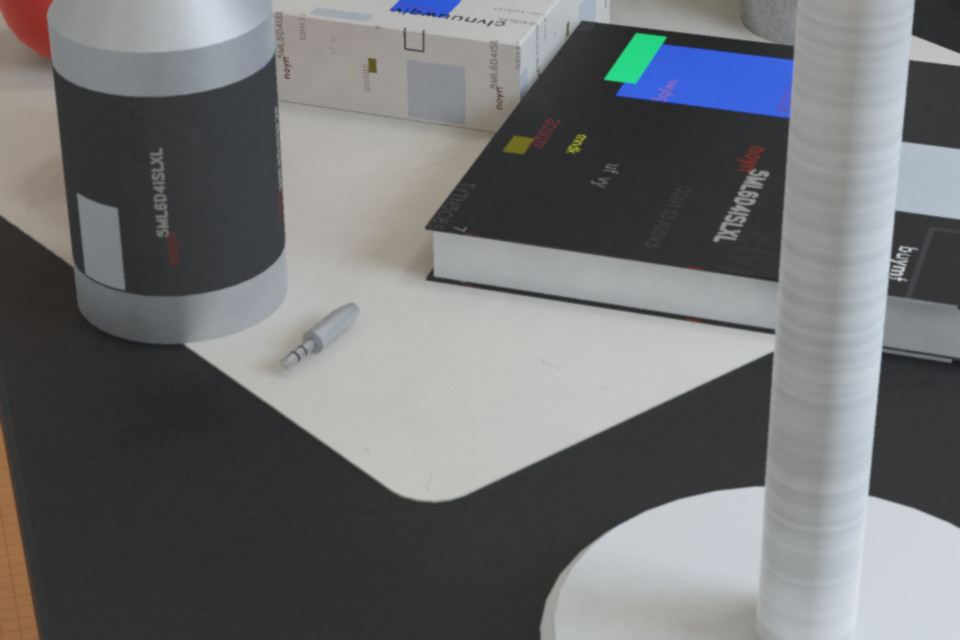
So how far away from us is the plug at (322, 334) in this picture? Answer in millimeters. A rough figure will do. Digits only.
625

How far off is the plug at (322, 334) from point (790, 56)? Answer in millimeters. A rough figure will do. Digits only.
218

How far does the camera sit from point (688, 562)? Answer in millimeters. A rough figure will do. Digits only.
519

